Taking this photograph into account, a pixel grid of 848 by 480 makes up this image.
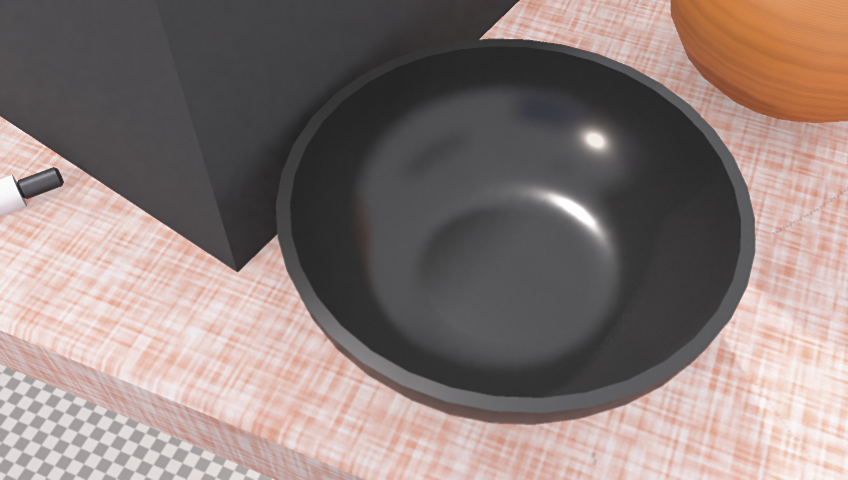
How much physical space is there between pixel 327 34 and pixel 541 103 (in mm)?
60

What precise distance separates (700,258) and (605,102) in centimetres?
4.8

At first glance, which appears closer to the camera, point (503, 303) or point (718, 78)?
point (503, 303)

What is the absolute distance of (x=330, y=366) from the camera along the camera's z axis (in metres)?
0.206

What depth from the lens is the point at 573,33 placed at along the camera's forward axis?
276 mm

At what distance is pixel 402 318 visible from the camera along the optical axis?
8.20 inches

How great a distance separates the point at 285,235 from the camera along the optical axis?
18.6cm

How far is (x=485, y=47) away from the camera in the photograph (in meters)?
0.222

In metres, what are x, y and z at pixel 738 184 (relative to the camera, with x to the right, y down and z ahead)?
(0.069, -0.012, 0.194)

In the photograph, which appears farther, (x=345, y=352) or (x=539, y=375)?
(x=539, y=375)

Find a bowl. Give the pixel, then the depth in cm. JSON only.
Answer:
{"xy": [515, 230], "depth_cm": 22.4}

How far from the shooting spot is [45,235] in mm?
229

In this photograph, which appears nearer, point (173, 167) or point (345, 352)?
point (345, 352)

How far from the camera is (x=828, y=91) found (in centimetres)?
21.6

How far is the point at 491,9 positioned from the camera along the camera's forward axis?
0.271 meters

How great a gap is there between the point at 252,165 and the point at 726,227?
10.8 cm

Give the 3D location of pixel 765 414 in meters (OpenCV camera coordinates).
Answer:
(0.077, 0.039, 0.198)

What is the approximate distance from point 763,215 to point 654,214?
3.7 cm
